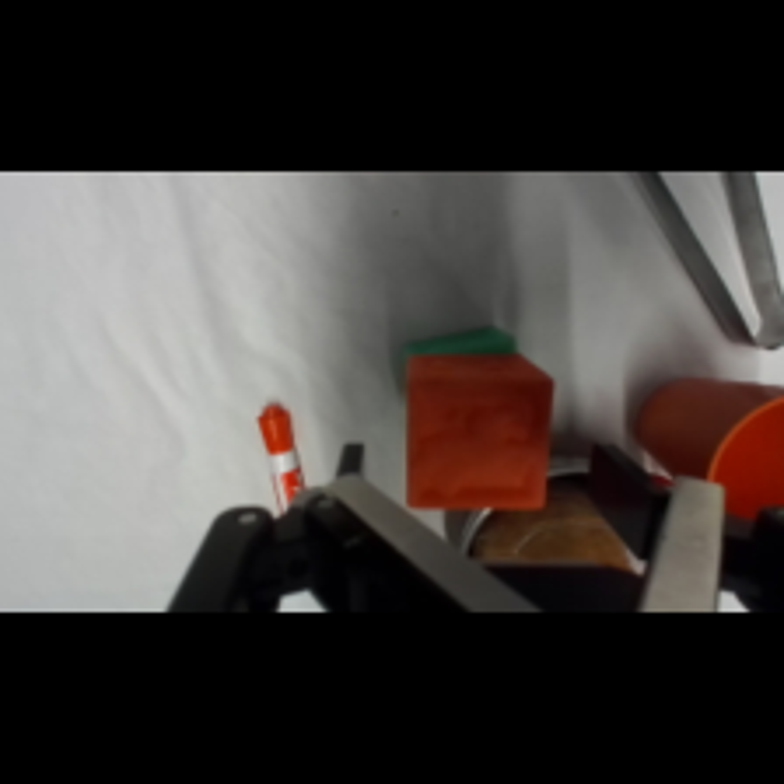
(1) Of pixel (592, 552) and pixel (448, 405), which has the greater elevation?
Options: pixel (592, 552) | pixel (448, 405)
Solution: pixel (448, 405)
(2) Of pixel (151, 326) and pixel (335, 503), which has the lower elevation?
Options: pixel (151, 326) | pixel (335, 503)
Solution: pixel (151, 326)
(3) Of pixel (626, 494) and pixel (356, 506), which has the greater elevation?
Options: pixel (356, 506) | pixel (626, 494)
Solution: pixel (356, 506)
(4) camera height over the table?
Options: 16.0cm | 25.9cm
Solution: 25.9cm
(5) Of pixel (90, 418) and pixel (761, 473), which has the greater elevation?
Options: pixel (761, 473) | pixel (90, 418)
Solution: pixel (761, 473)
